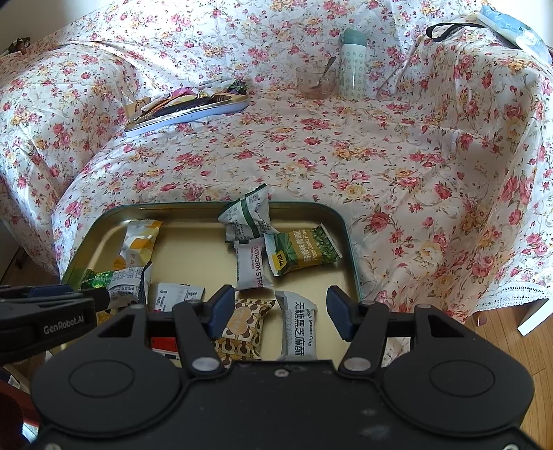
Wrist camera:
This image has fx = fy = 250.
1. farther from camera: pixel [333, 226] or the pale green bottle at [353, 66]?
the pale green bottle at [353, 66]
2. What's the additional depth of the gold tin tray at [194, 253] compared with the black sesame crisp packet at [299, 329]? (Unit: m) No need to be exact.
0.09 m
3. camera to the brown patterned packet at [242, 329] distance pls
(Unit: m) No need to be exact.
0.19 m
4. Depth reading at pixel [414, 102]? (Unit: m) No need to be exact.
0.48 m
5. Estimate the camera's range to pixel [366, 68]. (Unit: m) No need to be exact.
0.53 m
6. Depth check: which is nearer the camera, pixel [106, 114] or pixel [361, 282]?
pixel [361, 282]
7. How far from the camera would you say pixel [191, 279] is? (Unit: m) No need to be exact.
0.25 m
8. Where along the depth axis is pixel [204, 112], counting from the camera? (Unit: m) No need to be exact.
0.50 m
